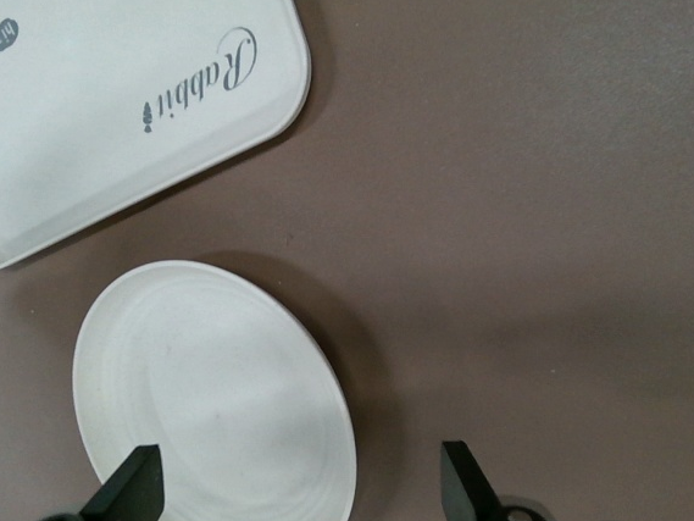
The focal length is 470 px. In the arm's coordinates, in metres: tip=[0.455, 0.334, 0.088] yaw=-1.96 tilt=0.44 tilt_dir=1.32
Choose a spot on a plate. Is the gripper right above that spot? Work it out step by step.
Plate: at (193, 364)
Where the gripper would land: (384, 366)
Error right in the image ≈ -0.121 m
Error up in the image ≈ -0.013 m
Image right, in the arm's axes = (cos(yaw), sin(yaw)) = (cos(-1.96), sin(-1.96)) = (-0.379, -0.925)
Image up, in the arm's axes = (-sin(yaw), cos(yaw)) = (0.925, -0.379)
Move = error right × image right + error up × image up = -0.121 × (-0.379, -0.925) + (-0.013) × (0.925, -0.379) = (0.034, 0.117) m
Goal = tip + move = (0.455, 0.334) + (0.034, 0.117) = (0.489, 0.451) m
Distance to move = √(0.034² + 0.117²) = 0.122 m
Lined up (within 0.02 m)? 0.122 ≥ 0.02, so no
